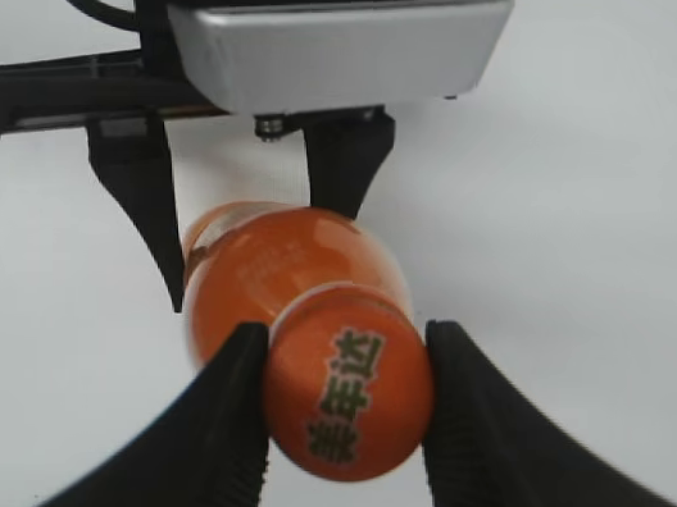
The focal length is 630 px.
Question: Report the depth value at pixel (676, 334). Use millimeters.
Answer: 404

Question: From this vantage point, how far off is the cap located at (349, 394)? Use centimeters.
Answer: 9.4

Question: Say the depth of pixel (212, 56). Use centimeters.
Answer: 12.4

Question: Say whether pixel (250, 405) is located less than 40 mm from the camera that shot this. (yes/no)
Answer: No

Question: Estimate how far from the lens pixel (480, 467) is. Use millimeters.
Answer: 81

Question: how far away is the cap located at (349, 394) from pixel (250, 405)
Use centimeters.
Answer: 1.7

